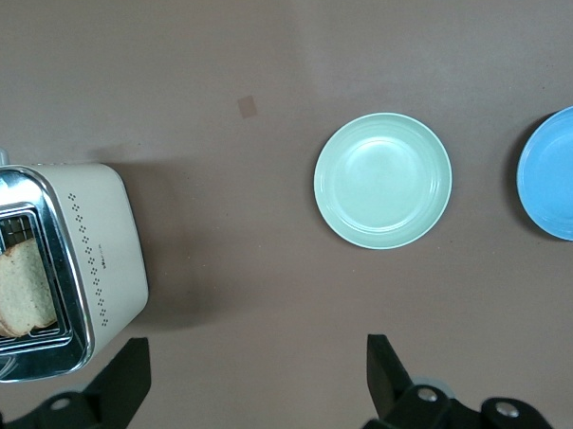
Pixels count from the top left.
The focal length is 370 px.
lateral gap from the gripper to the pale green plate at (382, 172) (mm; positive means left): -157
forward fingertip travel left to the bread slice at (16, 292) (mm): 222
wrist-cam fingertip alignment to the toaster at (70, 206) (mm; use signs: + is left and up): +237, +38
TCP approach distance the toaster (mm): 263
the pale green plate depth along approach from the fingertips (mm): 392
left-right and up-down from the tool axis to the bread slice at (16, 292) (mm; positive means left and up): +276, -50
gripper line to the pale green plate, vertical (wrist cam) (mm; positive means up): +77
